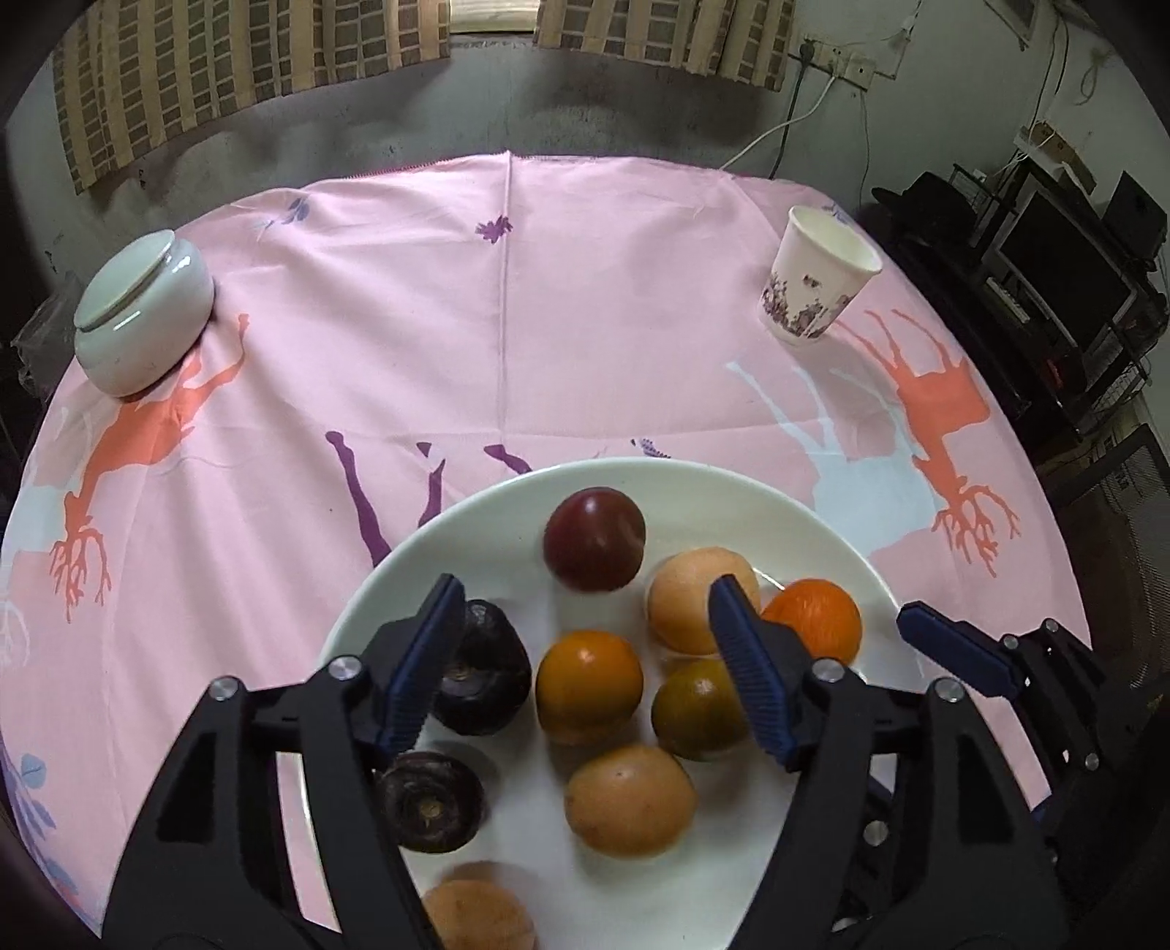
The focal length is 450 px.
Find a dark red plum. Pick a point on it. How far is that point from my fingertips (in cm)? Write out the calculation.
Where the fingertips would meet: at (583, 581), depth ≈ 13.1 cm
Dark red plum: at (594, 539), depth ≈ 15.8 cm
Forward = object depth − fingertip depth = 15.8 − 13.1 = 2.7 cm
Right of the fingertips ≈ 0.4 cm
Down from the fingertips ≈ -0.8 cm
Straight-line distance = √(forward² + right² + down²) = √(2.7² + 0.4² + (-0.8)²) = 2.8 cm
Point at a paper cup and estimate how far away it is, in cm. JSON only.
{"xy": [820, 275], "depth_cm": 23.8}
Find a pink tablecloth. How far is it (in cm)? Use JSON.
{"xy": [512, 329], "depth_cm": 26.6}
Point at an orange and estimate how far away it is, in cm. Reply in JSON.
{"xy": [816, 622], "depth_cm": 14.4}
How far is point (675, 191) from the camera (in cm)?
38.4
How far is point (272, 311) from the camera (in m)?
0.252
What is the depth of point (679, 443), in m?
0.235
